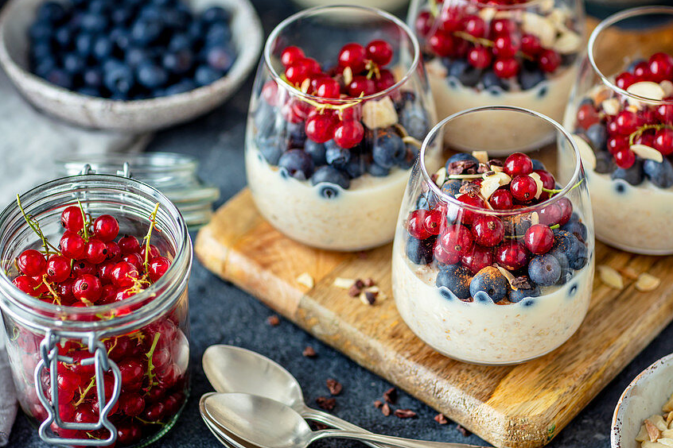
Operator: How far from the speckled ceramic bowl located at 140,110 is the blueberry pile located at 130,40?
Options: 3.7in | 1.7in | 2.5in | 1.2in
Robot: 2.5in
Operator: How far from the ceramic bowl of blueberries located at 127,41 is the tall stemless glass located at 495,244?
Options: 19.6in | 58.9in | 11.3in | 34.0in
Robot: 11.3in
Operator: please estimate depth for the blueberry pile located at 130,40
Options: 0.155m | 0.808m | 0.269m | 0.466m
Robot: 0.808m
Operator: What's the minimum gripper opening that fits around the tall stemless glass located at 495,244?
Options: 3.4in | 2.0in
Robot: 3.4in
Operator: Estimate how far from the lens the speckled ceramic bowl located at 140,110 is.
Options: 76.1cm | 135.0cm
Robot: 76.1cm
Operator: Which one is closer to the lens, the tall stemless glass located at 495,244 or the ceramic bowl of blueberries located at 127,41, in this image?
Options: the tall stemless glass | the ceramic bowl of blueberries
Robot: the tall stemless glass
